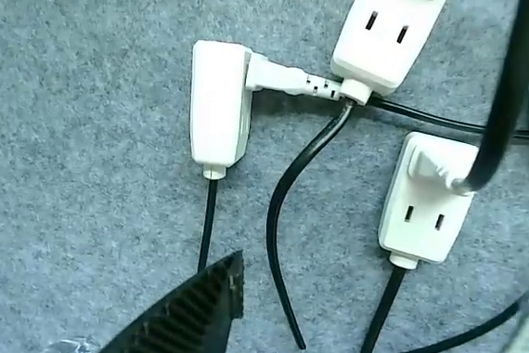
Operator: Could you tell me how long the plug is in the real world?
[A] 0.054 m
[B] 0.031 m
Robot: [A]
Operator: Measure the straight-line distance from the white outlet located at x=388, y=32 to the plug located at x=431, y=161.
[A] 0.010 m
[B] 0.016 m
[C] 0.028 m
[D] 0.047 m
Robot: [D]
